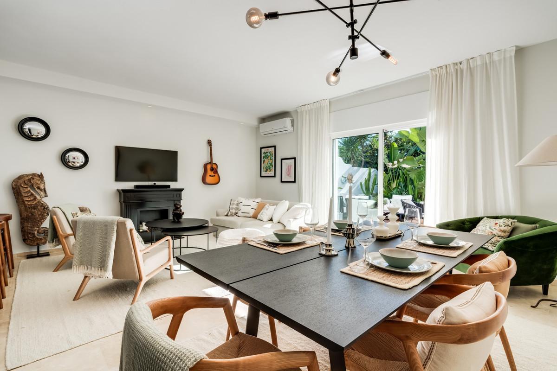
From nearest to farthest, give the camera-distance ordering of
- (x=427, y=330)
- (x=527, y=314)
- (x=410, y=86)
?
(x=427, y=330), (x=527, y=314), (x=410, y=86)

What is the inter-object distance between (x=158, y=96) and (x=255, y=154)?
2.52 meters

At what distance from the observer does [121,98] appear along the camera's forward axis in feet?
14.6

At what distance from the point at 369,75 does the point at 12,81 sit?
4970 mm

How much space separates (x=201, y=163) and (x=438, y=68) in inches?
174

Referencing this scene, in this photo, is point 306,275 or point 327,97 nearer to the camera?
point 306,275

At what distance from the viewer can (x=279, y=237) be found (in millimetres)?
1675

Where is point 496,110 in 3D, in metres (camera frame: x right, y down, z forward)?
(2.56, -0.88, 3.22)

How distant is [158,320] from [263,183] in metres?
4.46

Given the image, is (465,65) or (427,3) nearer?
(427,3)

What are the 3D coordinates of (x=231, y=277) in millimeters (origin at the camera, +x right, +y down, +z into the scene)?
(-193, 375, 1123)

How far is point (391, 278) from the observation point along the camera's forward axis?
1.12 m

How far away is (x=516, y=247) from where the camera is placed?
2.42 m

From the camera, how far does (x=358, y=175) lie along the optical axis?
484 cm

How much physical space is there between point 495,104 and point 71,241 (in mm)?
5235

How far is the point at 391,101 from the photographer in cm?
423

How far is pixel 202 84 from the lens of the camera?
4254 millimetres

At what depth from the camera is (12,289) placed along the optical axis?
8.95 ft

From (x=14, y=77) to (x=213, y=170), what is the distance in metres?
3.24

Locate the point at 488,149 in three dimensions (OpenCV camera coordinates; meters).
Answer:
(2.52, -0.43, 3.28)

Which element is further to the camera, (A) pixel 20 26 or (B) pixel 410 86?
(B) pixel 410 86

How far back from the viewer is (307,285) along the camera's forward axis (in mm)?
1056

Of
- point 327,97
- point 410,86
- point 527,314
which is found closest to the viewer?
point 527,314
